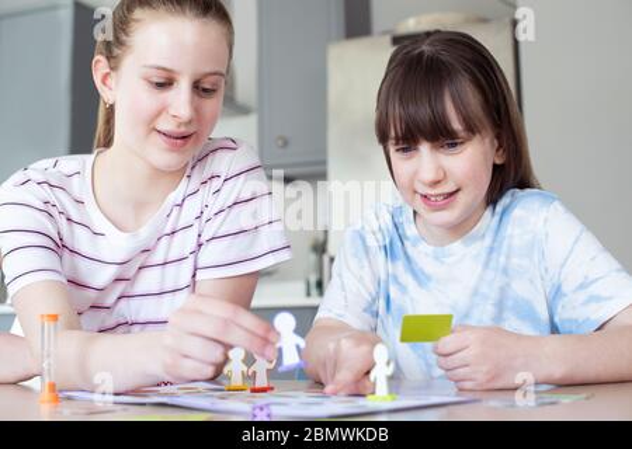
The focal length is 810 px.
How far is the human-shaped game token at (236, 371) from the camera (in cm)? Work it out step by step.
Opposite edges: (235, 347), (235, 391)
True size ≈ 4.8 cm
Apparent size = 391 - 347 = 44 px
Distance = focal length * true size / apparent size = 810 * 4.8 / 44 = 88.4 cm
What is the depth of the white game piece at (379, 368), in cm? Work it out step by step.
Opposite edges: (381, 343), (381, 401)
True size ≈ 5.3 cm
Apparent size = 401 - 343 = 58 px
Distance = focal length * true size / apparent size = 810 * 5.3 / 58 = 74.0 cm
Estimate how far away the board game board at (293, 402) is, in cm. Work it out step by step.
Opposite edges: (61, 392), (461, 402)
True size ≈ 35.2 cm
Apparent size = sqrt((461 - 61)^2 + (402 - 392)^2) = 400 px
Distance = focal length * true size / apparent size = 810 * 35.2 / 400 = 71.3 cm
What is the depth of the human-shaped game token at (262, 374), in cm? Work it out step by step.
Opposite edges: (255, 355), (255, 393)
True size ≈ 3.9 cm
Apparent size = 393 - 355 = 38 px
Distance = focal length * true size / apparent size = 810 * 3.9 / 38 = 83.1 cm
